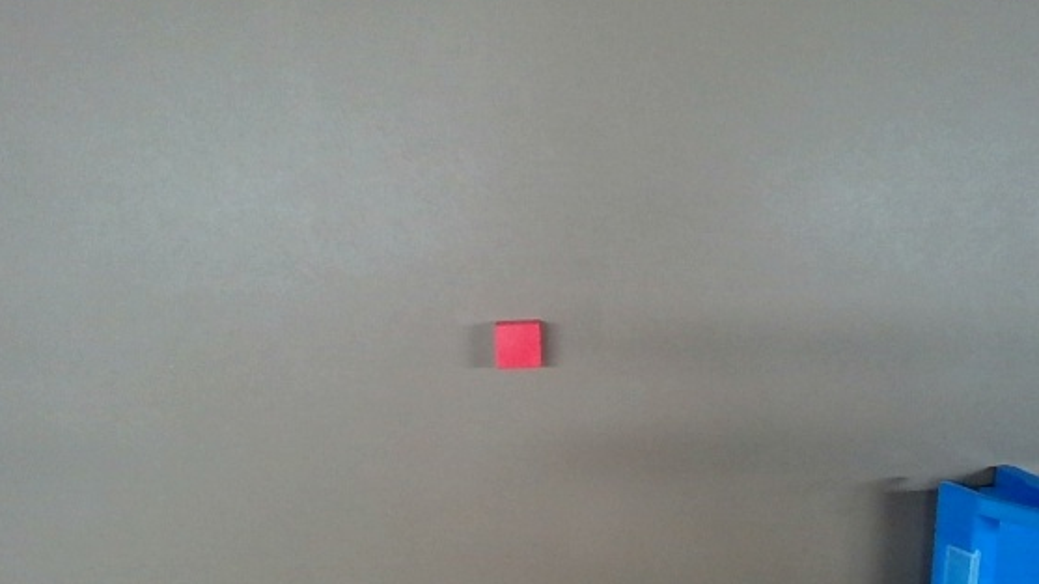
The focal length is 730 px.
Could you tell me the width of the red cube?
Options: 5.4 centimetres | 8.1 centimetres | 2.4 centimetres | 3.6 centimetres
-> 3.6 centimetres
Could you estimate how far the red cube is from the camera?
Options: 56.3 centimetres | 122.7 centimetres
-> 56.3 centimetres
